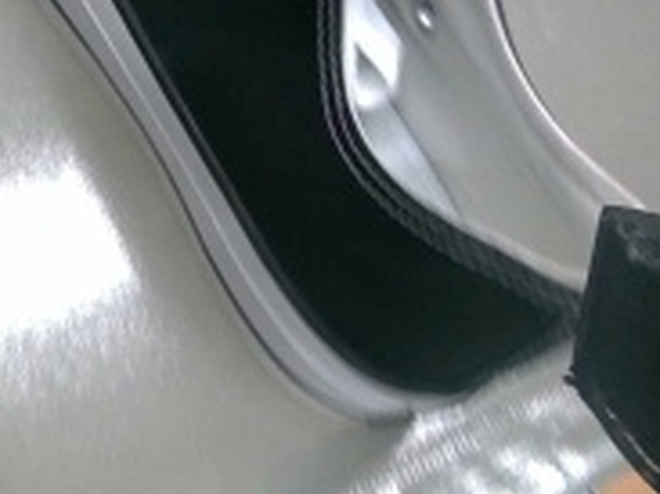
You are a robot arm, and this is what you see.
From the lens, the shoe at 243,59 is about 0.368m away.
The distance between the lens and the surface at 174,373 is 0.360m.
Along the camera's viewing axis, the surface at 30,362 is 0.332m out.
A string stretched from the surface at 34,221 to the shoe at 243,59 would measure 0.124m.
The image puts the surface at 9,131 at a depth of 0.353m.
The camera is separated from the surface at 182,19 by 0.364m.
The surface at 272,243 sits 0.372m from the camera.
